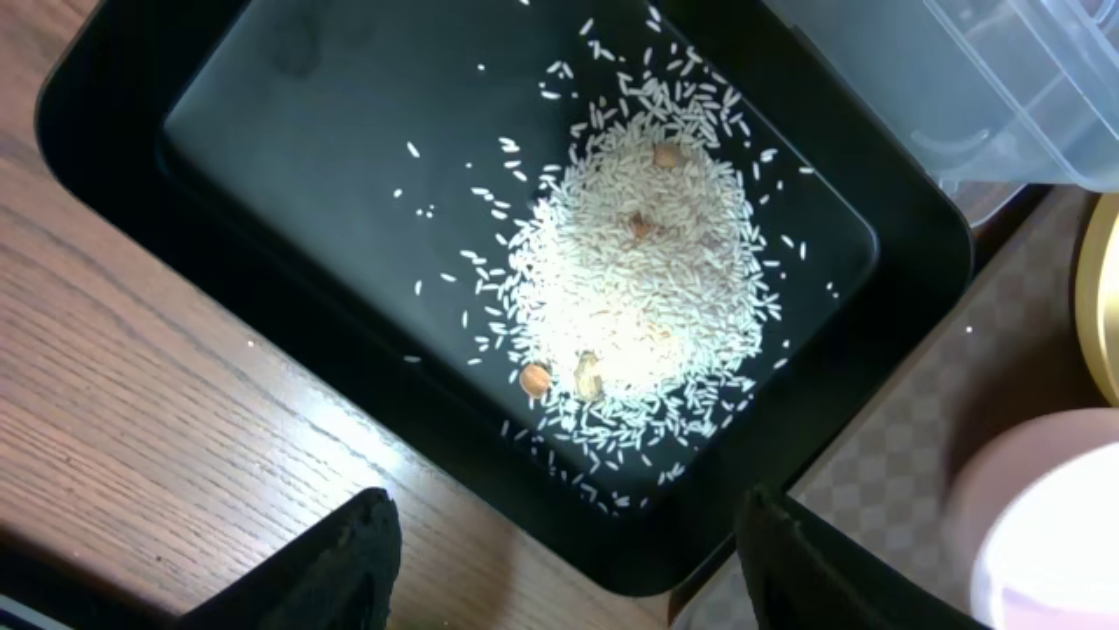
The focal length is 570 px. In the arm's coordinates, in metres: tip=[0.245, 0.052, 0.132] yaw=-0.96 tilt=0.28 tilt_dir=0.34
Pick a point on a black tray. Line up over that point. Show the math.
Black tray: pixel (142, 49)
Where the gripper would land: (534, 334)
Offset right in the image ~ -0.131 m
Offset up in the image ~ 0.101 m
Image right, in the arm's axes = (cos(yaw), sin(yaw)) = (cos(-0.96), sin(-0.96)) = (0.574, -0.819)
Image up, in the arm's axes = (-sin(yaw), cos(yaw)) = (0.819, 0.574)
Move = offset right * image right + offset up * image up = -0.131 * (0.574, -0.819) + 0.101 * (0.819, 0.574) = (0.008, 0.165) m
New position = tip + move = (0.245, 0.052) + (0.008, 0.165) = (0.253, 0.217) m
Length of the move = sqrt(0.008**2 + 0.165**2) = 0.165 m
Lined up before moving (within 0.02 m)? 0.165 >= 0.02, so no
